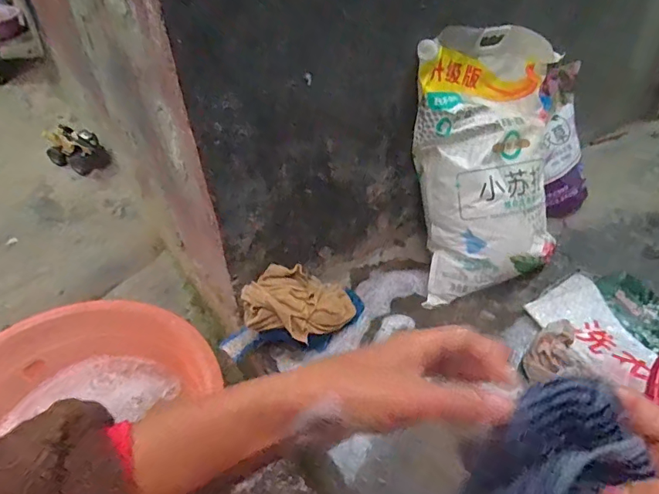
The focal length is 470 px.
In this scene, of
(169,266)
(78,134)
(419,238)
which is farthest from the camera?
(78,134)

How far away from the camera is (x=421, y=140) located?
819mm

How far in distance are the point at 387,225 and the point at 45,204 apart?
3.265 feet

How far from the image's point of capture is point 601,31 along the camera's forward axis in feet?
3.726

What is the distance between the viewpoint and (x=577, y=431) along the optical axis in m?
0.230

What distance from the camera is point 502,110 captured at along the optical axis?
0.815 metres

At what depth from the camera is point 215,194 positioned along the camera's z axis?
2.215 ft

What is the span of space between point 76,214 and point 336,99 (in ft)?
3.108

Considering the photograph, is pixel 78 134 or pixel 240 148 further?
pixel 78 134

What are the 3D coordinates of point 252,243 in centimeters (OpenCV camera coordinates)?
(-12.5, -0.6, 75.8)

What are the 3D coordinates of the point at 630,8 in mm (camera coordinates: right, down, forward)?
(749, -592, 1131)

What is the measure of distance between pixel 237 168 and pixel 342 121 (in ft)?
0.639

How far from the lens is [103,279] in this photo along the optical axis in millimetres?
1106

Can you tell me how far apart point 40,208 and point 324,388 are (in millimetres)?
1344

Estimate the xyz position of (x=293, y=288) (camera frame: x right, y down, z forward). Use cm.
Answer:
(-6.1, 7.0, 78.8)

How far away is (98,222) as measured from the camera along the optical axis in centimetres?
126.7

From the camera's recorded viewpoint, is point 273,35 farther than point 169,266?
No

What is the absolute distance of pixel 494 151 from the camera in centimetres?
80.0

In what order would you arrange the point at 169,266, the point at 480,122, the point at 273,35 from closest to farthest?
the point at 273,35 < the point at 480,122 < the point at 169,266

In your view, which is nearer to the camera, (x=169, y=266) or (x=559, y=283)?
(x=559, y=283)

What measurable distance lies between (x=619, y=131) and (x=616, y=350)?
2.751 ft

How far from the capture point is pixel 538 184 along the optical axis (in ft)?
2.767

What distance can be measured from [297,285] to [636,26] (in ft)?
3.691
